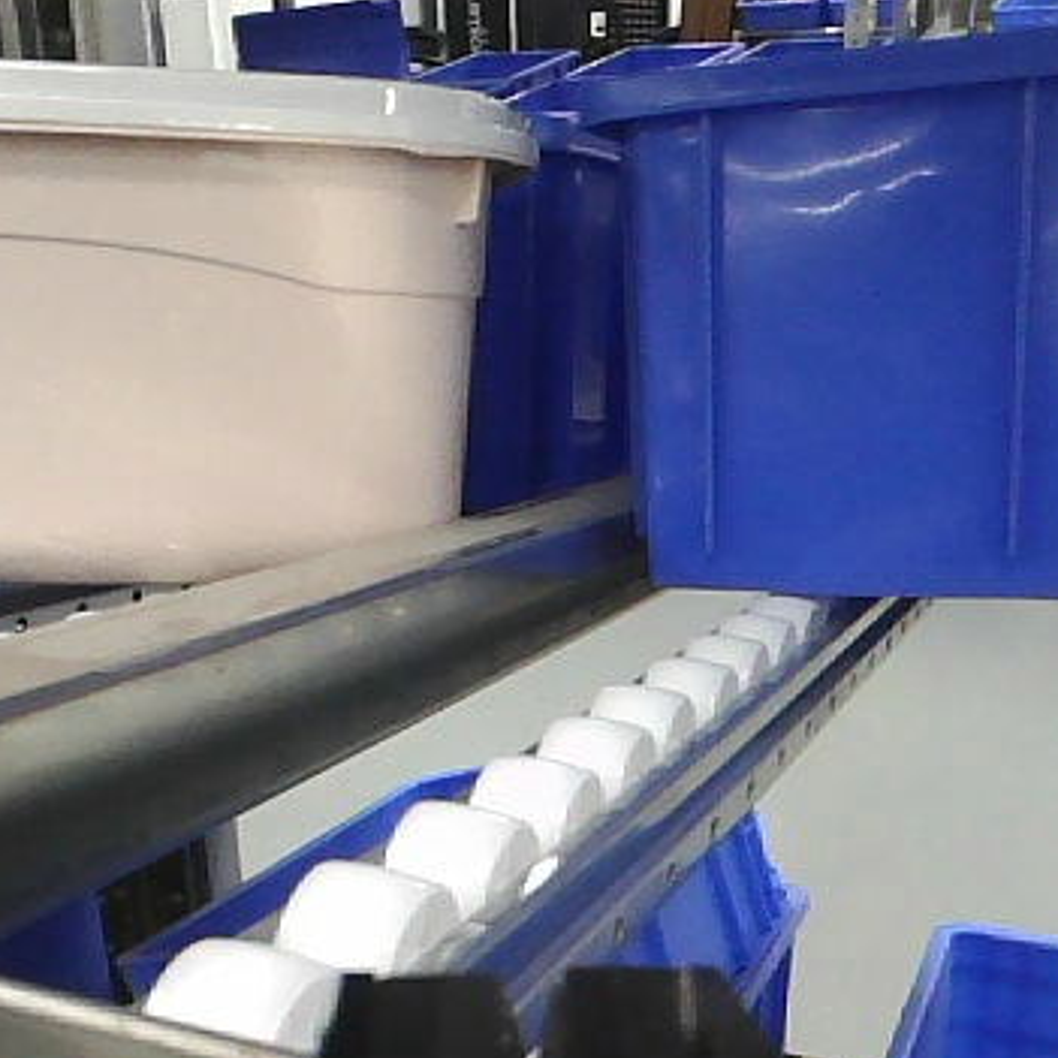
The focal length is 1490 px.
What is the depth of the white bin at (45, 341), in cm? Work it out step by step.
Physical size: about 15.5 cm
Opposite edges: (45, 64), (45, 580)
Size in pixels = 580 - 64 = 516 px
Distance = focal length * physical size / size in pixels = 1490 * 15.5 / 516 = 44.8 cm
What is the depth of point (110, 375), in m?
0.459
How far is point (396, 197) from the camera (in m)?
0.453
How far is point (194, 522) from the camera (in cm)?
47.9
